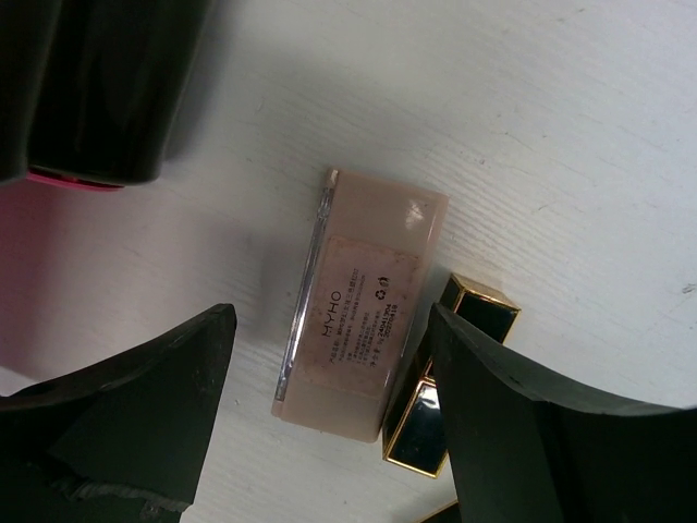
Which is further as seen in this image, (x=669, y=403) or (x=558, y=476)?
(x=669, y=403)

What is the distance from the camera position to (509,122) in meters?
0.155

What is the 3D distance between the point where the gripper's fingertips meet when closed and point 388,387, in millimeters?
42

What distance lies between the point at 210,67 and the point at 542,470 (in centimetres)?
16.2

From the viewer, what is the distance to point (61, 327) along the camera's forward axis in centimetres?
18.3

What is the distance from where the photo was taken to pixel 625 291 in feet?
0.542

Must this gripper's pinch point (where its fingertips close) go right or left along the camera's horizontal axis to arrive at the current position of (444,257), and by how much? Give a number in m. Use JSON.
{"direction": "right", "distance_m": 0.044}

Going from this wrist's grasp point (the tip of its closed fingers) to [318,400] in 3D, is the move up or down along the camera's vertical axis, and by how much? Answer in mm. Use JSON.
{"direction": "down", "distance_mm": 37}

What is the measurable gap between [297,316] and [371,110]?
8.4cm

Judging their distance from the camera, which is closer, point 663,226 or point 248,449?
point 663,226

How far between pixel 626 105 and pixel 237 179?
146 mm

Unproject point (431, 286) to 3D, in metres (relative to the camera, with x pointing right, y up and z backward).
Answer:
(0.033, -0.007, -0.169)

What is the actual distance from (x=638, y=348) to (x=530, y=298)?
0.049m

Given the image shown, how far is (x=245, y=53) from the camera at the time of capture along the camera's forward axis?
6.13 inches

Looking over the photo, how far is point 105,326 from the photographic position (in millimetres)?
182

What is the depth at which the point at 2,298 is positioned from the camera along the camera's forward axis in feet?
0.597

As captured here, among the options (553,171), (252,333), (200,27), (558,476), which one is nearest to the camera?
(558,476)

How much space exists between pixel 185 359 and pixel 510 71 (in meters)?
0.143

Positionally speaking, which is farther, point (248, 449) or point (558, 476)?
point (248, 449)

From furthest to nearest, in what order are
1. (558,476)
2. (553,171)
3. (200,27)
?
(553,171), (200,27), (558,476)

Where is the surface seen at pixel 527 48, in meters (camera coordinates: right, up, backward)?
(0.063, 0.078, -0.150)

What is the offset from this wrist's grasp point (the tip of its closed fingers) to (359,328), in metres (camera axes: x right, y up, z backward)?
(0.011, -0.007, -0.014)

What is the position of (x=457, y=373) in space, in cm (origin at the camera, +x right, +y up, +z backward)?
(2.9, -2.8, -11.3)

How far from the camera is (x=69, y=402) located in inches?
2.54

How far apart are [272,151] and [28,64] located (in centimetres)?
8.7

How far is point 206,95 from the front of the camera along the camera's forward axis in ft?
0.524

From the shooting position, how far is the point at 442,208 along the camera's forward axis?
0.155 metres
